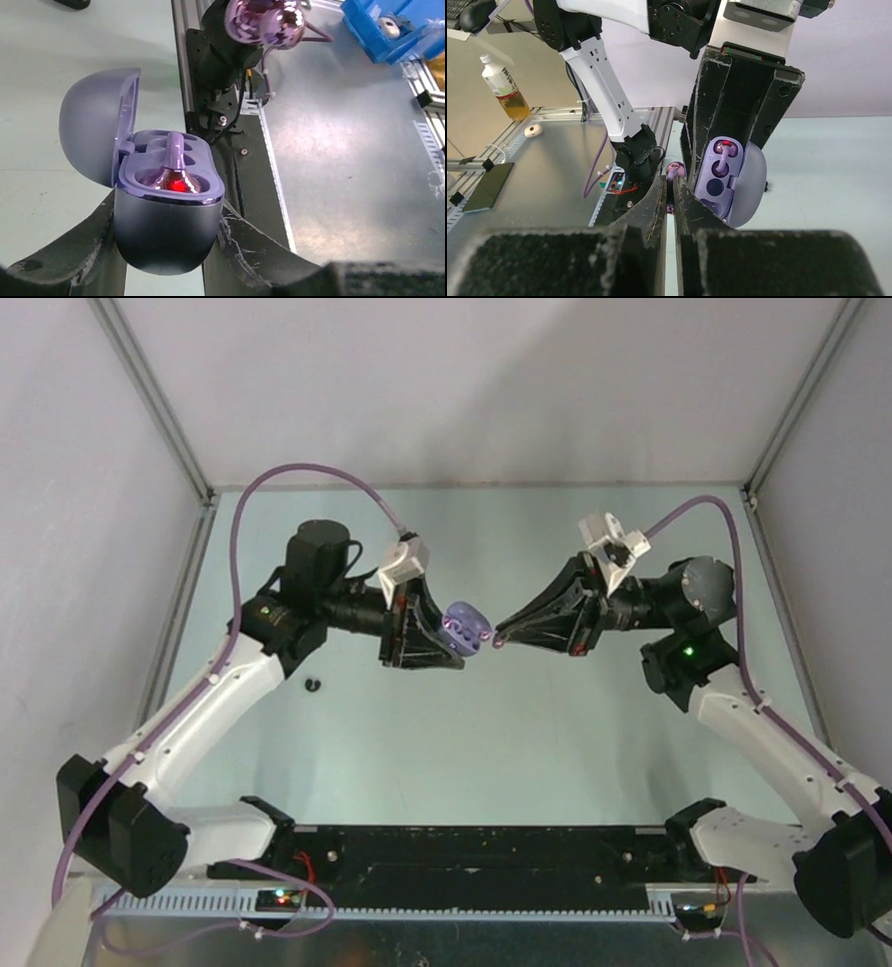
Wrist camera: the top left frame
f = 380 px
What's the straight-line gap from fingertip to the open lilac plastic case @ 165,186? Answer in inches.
2.5 in

